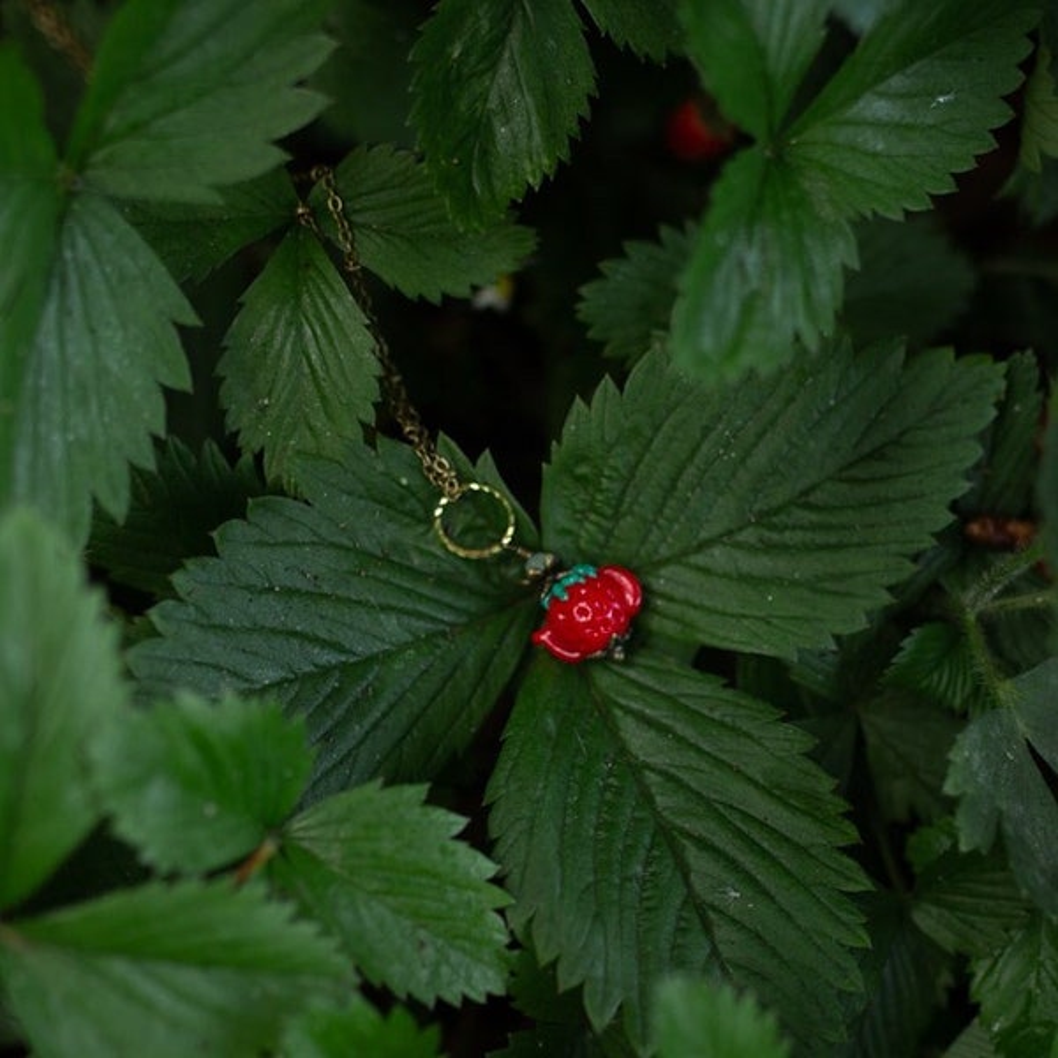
the green leaf near (767,491), width
Report lengths in centimeters. Roughly is fine. Format: JSON
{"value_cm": 4}
